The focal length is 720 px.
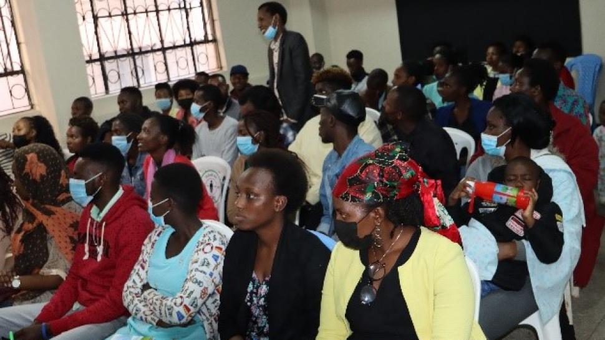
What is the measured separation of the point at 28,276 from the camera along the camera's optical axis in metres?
3.17

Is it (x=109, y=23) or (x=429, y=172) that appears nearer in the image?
(x=429, y=172)

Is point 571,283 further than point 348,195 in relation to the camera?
Yes

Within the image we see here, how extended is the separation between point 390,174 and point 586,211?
1919mm

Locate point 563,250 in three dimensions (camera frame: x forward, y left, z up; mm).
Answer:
(2670, -963, -296)

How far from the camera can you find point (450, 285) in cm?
192

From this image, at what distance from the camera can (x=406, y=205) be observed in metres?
2.05

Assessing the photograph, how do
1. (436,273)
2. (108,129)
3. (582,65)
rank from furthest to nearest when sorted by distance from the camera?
(582,65) → (108,129) → (436,273)

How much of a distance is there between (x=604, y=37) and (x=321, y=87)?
4.12 m

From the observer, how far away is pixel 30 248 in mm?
3246

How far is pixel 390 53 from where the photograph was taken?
9.82 metres

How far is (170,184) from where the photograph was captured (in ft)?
9.02

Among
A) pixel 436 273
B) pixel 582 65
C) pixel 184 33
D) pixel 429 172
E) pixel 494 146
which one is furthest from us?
pixel 184 33

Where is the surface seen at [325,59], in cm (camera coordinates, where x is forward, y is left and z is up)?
(1038, -34, 159)

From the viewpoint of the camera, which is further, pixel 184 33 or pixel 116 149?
pixel 184 33

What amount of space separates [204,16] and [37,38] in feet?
8.21

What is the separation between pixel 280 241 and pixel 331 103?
4.31ft

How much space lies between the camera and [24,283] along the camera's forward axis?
3.14 m

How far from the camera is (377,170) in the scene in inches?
79.3

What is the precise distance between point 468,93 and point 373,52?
211 inches

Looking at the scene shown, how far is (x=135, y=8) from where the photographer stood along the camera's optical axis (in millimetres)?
8453

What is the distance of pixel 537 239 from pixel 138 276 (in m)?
1.46

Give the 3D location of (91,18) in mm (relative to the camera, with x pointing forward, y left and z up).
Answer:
(8078, 2349, 1695)
